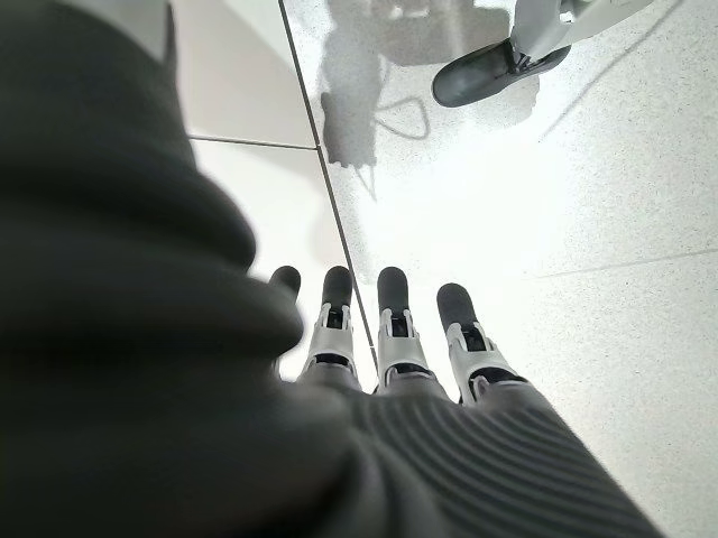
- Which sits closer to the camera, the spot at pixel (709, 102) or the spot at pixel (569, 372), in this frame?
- I'd say the spot at pixel (709, 102).
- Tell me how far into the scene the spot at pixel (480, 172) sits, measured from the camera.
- 52.4 centimeters from the camera.
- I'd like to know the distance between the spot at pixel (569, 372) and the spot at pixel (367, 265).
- About 39.3 centimeters.
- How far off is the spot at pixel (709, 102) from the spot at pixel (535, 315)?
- Estimated: 36.7 centimeters.
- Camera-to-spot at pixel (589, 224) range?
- It's roughly 50.6 centimeters from the lens.
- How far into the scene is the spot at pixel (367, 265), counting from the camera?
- Estimated at 61.5 centimeters.
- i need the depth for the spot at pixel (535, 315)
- The spot at pixel (535, 315) sits about 56.4 centimeters away.
